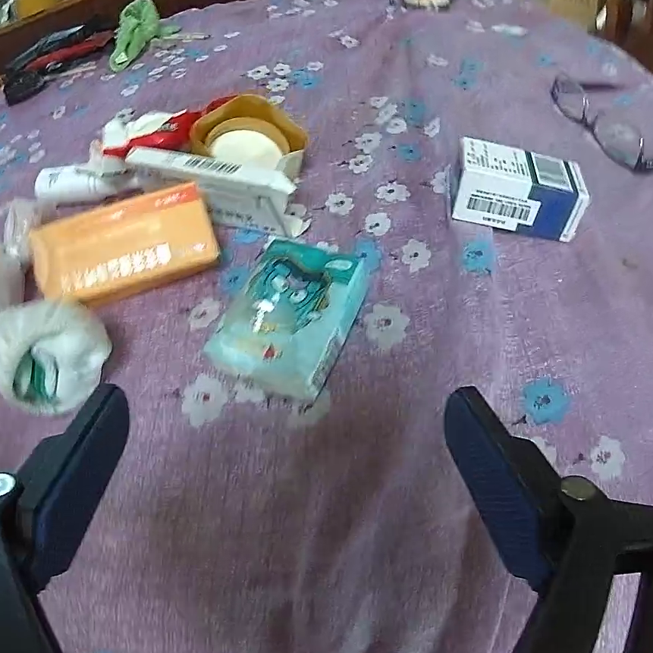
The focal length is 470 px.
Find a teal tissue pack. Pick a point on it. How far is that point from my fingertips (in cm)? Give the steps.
Where the fingertips would meet: at (290, 390), depth: about 12.9 cm
Teal tissue pack: at (290, 315), depth: about 21.0 cm
Ahead = object depth - fingertip depth = 21.0 - 12.9 = 8.1 cm
Right of the fingertips: about 0.0 cm
Down from the fingertips: about -1.2 cm
Straight-line distance = sqrt(ahead^2 + right^2 + down^2) = sqrt(8.1^2 + 0.0^2 + (-1.2)^2) = 8.2 cm
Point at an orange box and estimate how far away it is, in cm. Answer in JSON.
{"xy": [124, 250], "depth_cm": 24.6}
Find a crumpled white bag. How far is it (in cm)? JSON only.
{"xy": [45, 346], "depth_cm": 19.2}
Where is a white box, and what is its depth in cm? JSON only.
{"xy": [218, 188], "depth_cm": 26.1}
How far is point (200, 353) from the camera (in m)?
0.230
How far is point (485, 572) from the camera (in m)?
0.125
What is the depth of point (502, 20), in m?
0.502
